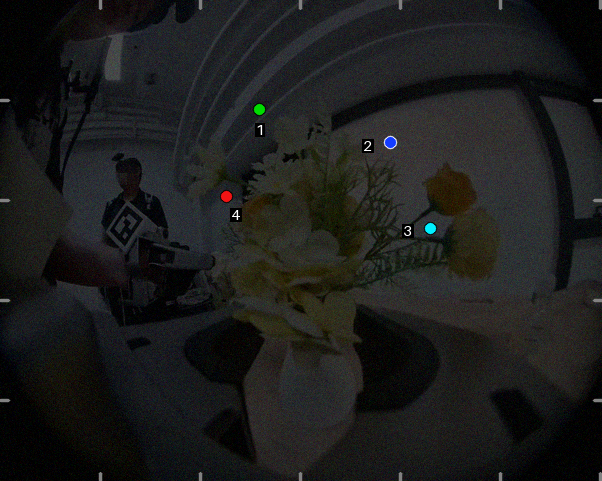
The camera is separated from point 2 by 24.8 inches.
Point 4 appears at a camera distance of 58.7 inches.
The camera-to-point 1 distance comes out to 31.2 inches.
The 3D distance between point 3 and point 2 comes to 19.8 inches.
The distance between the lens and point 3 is 22.2 inches.
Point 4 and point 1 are 39.8 inches apart.
